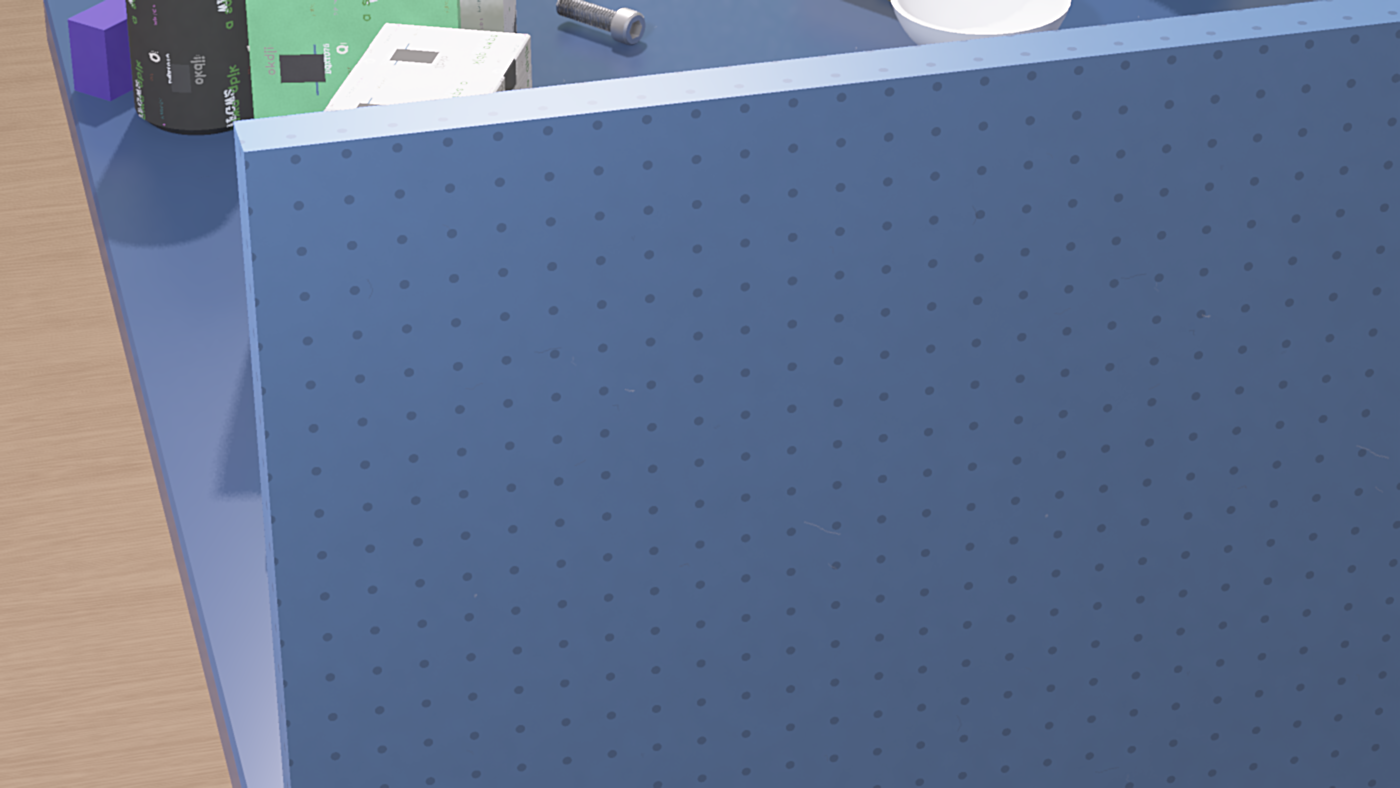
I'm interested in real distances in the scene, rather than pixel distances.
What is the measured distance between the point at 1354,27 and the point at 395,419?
300 millimetres

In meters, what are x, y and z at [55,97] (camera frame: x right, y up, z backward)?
(-0.695, 0.320, -4.044)

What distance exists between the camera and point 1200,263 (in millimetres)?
1113

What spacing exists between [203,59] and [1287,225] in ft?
2.999

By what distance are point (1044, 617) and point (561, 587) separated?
15.6 centimetres

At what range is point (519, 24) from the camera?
6.764 ft

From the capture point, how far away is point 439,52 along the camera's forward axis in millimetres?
1626

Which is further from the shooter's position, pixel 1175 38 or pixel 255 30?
pixel 255 30

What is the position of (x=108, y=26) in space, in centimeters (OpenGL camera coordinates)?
(-30.9, 19.2, -196.2)

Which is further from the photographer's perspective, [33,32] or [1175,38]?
[33,32]

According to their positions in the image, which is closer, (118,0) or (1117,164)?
(1117,164)

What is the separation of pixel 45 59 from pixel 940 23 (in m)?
2.265

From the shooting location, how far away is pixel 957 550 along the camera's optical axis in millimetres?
1141

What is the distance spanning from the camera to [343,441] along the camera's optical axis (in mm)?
1070

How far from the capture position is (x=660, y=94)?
1.050 m

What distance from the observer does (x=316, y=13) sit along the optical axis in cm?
171.5

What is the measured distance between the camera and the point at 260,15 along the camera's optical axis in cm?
171.5
